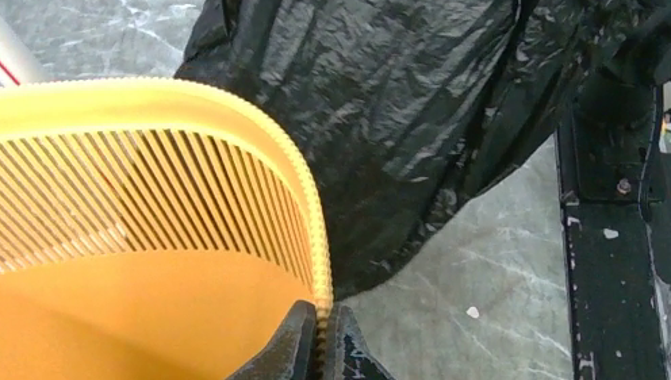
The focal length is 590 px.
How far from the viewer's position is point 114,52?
68.1cm

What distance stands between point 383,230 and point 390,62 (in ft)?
0.267

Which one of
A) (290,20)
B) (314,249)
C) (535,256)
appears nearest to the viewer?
(314,249)

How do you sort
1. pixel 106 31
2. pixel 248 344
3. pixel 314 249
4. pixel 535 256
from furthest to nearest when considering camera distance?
pixel 106 31 → pixel 535 256 → pixel 248 344 → pixel 314 249

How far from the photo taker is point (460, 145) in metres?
0.265

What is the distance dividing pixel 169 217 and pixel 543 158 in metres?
0.374

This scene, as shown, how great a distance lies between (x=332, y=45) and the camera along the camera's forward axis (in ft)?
0.853

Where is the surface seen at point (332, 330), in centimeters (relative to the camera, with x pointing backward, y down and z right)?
(-12.4, 3.0, -0.1)

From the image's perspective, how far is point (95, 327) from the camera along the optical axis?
0.859 feet

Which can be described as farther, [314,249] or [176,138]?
[176,138]

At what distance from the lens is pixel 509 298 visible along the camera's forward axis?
0.451 metres

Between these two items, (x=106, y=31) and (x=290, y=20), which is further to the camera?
(x=106, y=31)

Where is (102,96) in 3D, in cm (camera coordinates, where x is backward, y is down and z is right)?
(-21.7, -3.3, -8.4)

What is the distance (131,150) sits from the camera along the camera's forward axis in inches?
9.02

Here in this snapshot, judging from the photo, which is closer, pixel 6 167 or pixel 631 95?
pixel 6 167

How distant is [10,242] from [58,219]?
27 mm

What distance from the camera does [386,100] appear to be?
0.261 m

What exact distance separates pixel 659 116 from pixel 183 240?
1.414 ft

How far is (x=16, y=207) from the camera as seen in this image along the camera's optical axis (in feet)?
0.808

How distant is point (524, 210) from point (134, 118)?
36.2cm

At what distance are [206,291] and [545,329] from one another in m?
0.290

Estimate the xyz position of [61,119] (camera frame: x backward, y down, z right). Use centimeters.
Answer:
(-22.3, -2.6, -10.2)

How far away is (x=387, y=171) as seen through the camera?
0.271m
